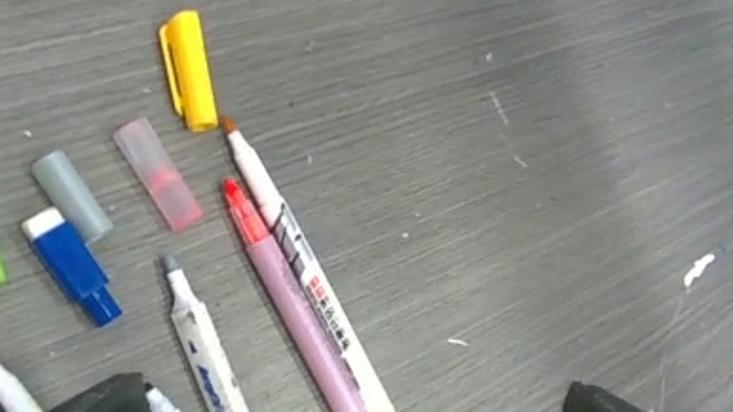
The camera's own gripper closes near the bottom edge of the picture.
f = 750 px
Determine whether the pink pen at pixel (264,255) is within 0.08 meters of the end-effector fingertips.
=> no
how far till the fingertips are even with the yellow cap at pixel (181,37)
[m] Reply in plain English.
=> I'd say 0.162 meters.
Looking at the gripper, is the yellow cap at pixel (181,37) off to its left or its right? Reply in plain English.
=> Left, judging by the image.
